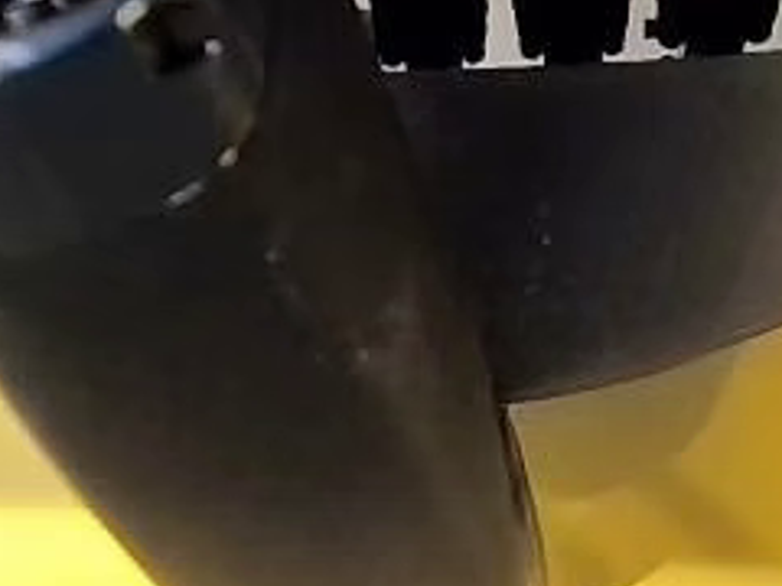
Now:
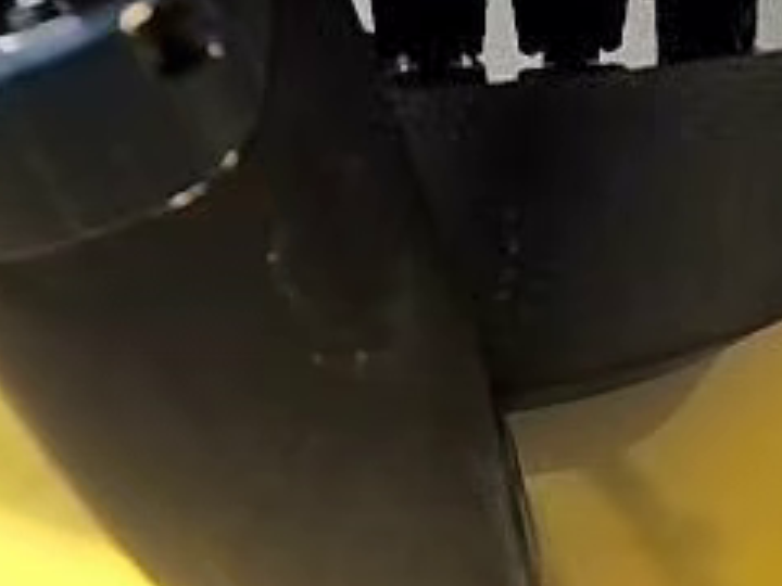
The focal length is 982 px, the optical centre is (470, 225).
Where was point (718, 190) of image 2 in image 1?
moved
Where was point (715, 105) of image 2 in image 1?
on the gripper
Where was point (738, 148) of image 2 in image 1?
moved
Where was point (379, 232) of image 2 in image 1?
on the gripper
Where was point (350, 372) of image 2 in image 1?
on the gripper
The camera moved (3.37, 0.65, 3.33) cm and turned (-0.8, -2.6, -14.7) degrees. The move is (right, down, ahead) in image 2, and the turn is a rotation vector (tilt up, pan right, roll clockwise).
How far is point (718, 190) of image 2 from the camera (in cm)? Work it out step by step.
In image 1: it moved, so can't triangulate
Depth by eye ≈ 10.1 cm
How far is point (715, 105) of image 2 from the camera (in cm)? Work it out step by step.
In image 1: it moves with the camera, so can't triangulate
Depth by eye ≈ 10.0 cm
